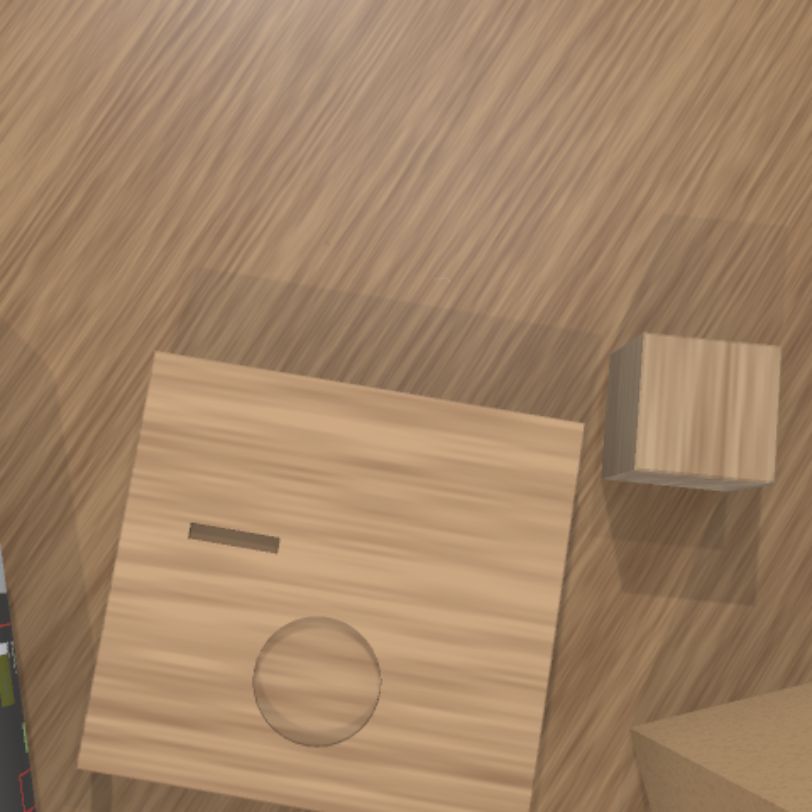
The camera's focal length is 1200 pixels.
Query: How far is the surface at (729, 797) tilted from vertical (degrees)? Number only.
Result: 0
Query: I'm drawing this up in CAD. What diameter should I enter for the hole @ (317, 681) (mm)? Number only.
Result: 36
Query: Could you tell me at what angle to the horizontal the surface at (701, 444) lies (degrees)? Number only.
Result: 0
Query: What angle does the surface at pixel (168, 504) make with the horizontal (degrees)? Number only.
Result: 0
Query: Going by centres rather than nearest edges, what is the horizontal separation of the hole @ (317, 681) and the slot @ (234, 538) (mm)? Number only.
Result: 47
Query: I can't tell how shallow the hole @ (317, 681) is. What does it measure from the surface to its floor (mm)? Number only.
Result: 4
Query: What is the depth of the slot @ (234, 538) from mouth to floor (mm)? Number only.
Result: 6
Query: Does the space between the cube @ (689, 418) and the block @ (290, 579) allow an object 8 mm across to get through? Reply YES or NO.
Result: YES.
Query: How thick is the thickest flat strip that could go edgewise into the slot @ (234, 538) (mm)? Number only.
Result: 5
